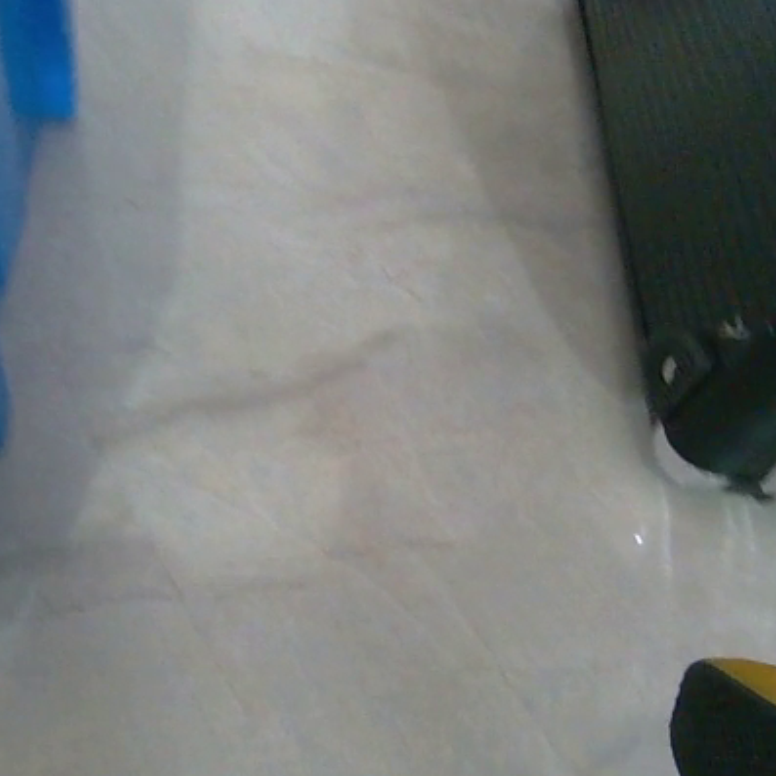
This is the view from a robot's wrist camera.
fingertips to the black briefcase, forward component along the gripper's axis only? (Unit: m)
I'd say 0.111 m.
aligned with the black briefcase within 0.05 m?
no
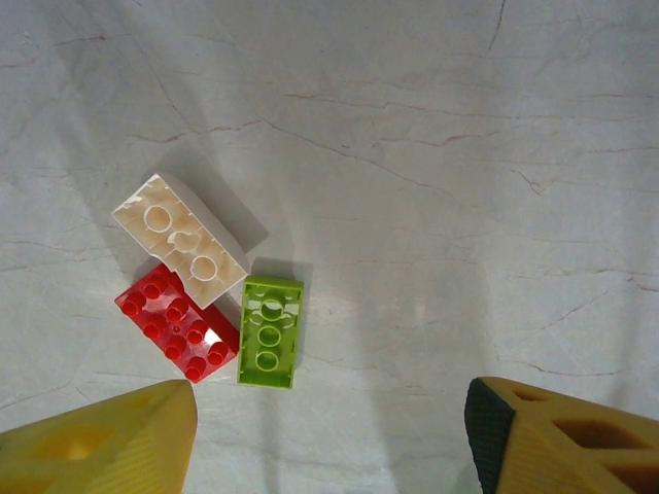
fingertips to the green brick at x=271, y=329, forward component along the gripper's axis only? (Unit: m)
I'd say 0.115 m.
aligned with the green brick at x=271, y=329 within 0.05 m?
no
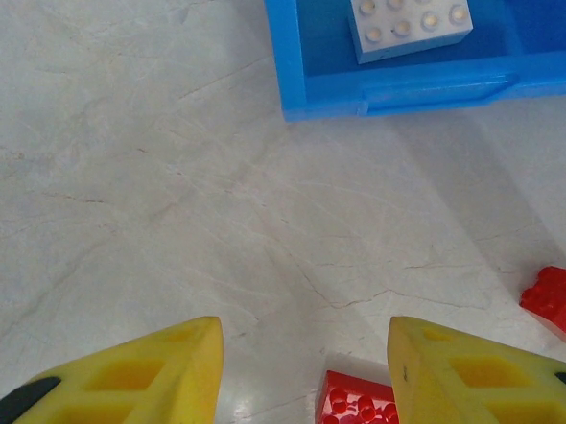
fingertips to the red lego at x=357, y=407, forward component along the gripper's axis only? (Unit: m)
I'd say 0.069 m.
